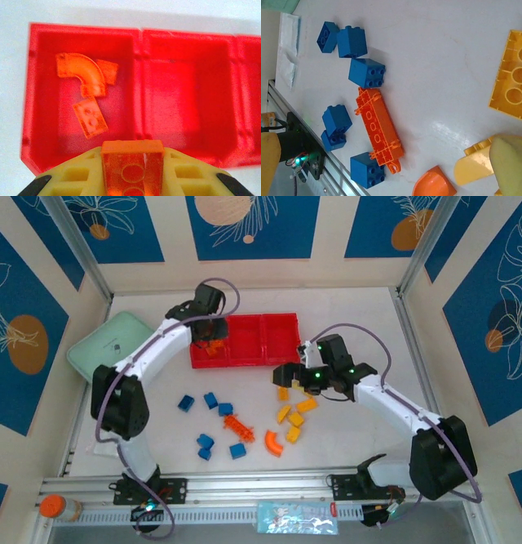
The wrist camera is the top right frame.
Prompt: Say whether the arm needs to shift left or right to align with the orange arch located at x=434, y=184.
Response: Pretty sure it's right.

Prompt: How deep is the orange arch located at x=434, y=184 relative to the fingertips, in the gripper's pointing direction?
Response: The orange arch located at x=434, y=184: 7.6 cm.

